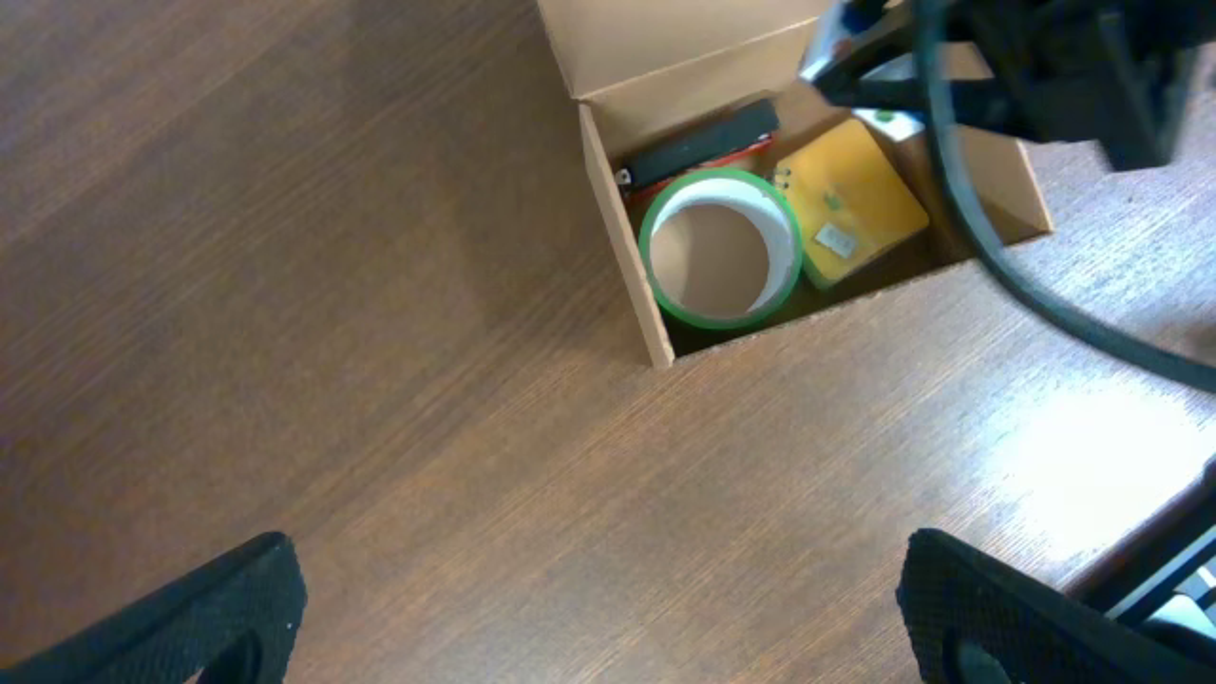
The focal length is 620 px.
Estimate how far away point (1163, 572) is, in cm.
36.3
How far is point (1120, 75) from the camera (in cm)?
14.8
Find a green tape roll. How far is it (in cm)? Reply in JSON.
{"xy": [728, 189], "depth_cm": 35.1}
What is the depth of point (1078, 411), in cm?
38.0
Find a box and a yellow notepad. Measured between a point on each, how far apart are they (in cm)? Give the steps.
Box: pixel (665, 59), depth ~ 29.5 cm
Yellow notepad: pixel (859, 211), depth ~ 36.3 cm
Gap in the image plane ~ 13.4 cm
Depth gap = 36.3 - 29.5 = 6.8 cm
Straight-line distance = sqrt(gap in the image plane**2 + depth gap**2) = sqrt(13.4**2 + 6.8**2) = 15.0 cm
